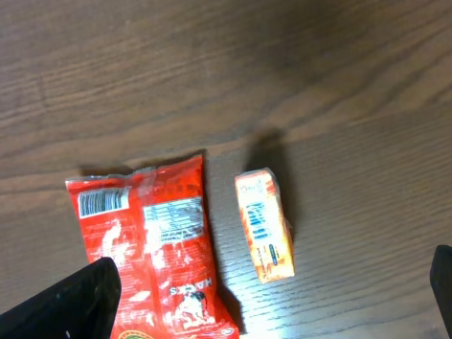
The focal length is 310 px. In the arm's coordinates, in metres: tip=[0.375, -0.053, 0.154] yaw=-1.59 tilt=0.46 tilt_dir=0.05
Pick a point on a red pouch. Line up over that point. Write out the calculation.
Red pouch: pixel (139, 210)
Spot straight below the gripper: (273, 222)
Offset right in the image ~ -0.101 m
Offset up in the image ~ 0.005 m
Image right, in the arm's axes = (cos(yaw), sin(yaw)) = (cos(-1.59), sin(-1.59)) = (-0.019, -1.000)
Image up, in the arm's axes = (-sin(yaw), cos(yaw)) = (1.000, -0.019)
Move = offset right * image right + offset up * image up = -0.101 * (-0.019, -1.000) + 0.005 * (1.000, -0.019) = (0.007, 0.101) m
New position = tip + move = (0.375, -0.053) + (0.007, 0.101) = (0.382, 0.048) m
Distance to move = sqrt(0.007**2 + 0.101**2) = 0.101 m
Lined up before moving (within 0.02 m)? 0.101 >= 0.02, so no
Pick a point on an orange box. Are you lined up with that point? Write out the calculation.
Orange box: pixel (262, 218)
Spot straight below the gripper: (273, 222)
Offset right in the image ~ -0.008 m
Offset up in the image ~ 0.003 m
Image right, in the arm's axes = (cos(yaw), sin(yaw)) = (cos(-1.59), sin(-1.59)) = (-0.019, -1.000)
Image up, in the arm's axes = (-sin(yaw), cos(yaw)) = (1.000, -0.019)
Move = offset right * image right + offset up * image up = -0.008 * (-0.019, -1.000) + 0.003 * (1.000, -0.019) = (0.003, 0.008) m
New position = tip + move = (0.375, -0.053) + (0.003, 0.008) = (0.378, -0.045) m
Distance to move = sqrt(0.003**2 + 0.008**2) = 0.009 m
Lined up (within 0.02 m)? 0.009 < 0.02, so yes
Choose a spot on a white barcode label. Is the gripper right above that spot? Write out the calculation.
White barcode label: pixel (104, 200)
Spot straight below the gripper: (273, 222)
Offset right in the image ~ -0.129 m
Offset up in the image ~ 0.012 m
Image right, in the arm's axes = (cos(yaw), sin(yaw)) = (cos(-1.59), sin(-1.59)) = (-0.019, -1.000)
Image up, in the arm's axes = (-sin(yaw), cos(yaw)) = (1.000, -0.019)
Move = offset right * image right + offset up * image up = -0.129 * (-0.019, -1.000) + 0.012 * (1.000, -0.019) = (0.014, 0.129) m
New position = tip + move = (0.375, -0.053) + (0.014, 0.129) = (0.389, 0.076) m
Distance to move = sqrt(0.014**2 + 0.129**2) = 0.130 m
Lined up (within 0.02 m)? 0.130 >= 0.02, so no
